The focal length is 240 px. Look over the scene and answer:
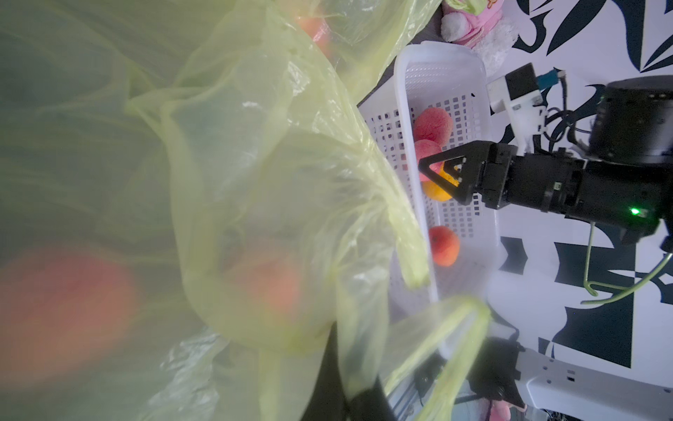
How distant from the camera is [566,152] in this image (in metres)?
0.230

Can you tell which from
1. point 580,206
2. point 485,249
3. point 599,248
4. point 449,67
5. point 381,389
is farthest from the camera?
point 599,248

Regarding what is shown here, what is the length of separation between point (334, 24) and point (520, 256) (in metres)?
0.735

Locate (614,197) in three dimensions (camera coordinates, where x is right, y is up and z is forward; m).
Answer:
(0.234, 0.004, 0.202)

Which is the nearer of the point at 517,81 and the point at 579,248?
the point at 517,81

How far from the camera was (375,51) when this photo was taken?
0.583ft

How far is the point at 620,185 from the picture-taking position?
0.652ft

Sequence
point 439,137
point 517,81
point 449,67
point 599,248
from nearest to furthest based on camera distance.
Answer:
point 517,81 → point 449,67 → point 439,137 → point 599,248

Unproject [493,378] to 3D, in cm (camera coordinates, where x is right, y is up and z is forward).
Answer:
(25.1, -27.6, 39.3)

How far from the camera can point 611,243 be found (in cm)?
51.4

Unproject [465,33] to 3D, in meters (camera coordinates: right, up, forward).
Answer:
(0.250, 0.324, 0.480)

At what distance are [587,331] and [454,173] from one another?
0.634 meters

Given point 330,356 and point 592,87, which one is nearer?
point 330,356

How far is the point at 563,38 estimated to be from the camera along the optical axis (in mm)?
505

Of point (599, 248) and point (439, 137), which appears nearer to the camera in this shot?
point (439, 137)

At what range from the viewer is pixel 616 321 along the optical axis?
53.4 cm

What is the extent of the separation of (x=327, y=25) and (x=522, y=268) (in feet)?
2.487

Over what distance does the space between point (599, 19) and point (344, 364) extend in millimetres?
752

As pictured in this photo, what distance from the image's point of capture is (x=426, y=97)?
0.409 meters

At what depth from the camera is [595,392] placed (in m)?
0.313

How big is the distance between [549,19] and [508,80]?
456 mm

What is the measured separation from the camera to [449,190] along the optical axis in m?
0.264

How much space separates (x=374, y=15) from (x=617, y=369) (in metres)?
0.884
